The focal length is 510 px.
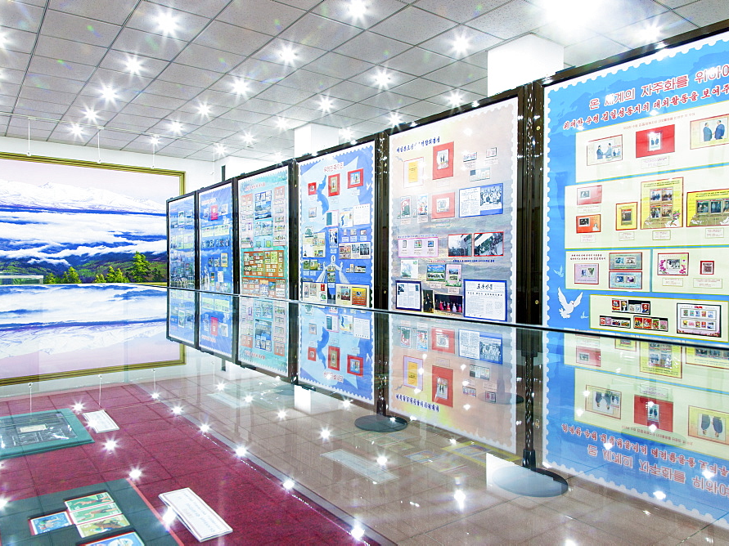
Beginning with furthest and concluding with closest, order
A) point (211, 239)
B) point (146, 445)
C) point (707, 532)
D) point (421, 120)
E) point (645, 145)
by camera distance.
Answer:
point (211, 239) > point (421, 120) > point (645, 145) > point (146, 445) > point (707, 532)

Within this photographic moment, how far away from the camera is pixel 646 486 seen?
38.5 inches

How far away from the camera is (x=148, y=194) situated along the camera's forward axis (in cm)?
1497

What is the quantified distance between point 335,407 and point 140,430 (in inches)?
22.8

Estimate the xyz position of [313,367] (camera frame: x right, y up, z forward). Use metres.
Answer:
(-0.24, -0.44, 2.37)

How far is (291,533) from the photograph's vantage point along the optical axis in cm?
78

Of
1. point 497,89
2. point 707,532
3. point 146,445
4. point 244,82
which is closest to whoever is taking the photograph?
point 707,532

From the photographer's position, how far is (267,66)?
777 centimetres

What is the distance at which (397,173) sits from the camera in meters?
5.72

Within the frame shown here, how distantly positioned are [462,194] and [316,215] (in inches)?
104

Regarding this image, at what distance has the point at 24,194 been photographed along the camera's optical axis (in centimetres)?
1318

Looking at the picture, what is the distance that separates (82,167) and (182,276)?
4.70m

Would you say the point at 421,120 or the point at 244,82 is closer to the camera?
the point at 421,120

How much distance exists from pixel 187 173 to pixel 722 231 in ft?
47.1

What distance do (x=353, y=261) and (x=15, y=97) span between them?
7.74 m

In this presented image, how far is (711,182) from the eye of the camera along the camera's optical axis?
10.9 feet

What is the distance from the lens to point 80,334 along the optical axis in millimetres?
3382

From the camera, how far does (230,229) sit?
9470mm

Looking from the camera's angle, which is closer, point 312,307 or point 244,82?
point 312,307

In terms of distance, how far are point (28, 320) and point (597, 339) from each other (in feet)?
15.2

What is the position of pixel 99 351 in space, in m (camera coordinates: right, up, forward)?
(-1.40, -0.41, 2.64)

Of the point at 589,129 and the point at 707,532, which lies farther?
the point at 589,129

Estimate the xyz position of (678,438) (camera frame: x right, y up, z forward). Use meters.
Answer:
(0.78, -0.41, 1.28)
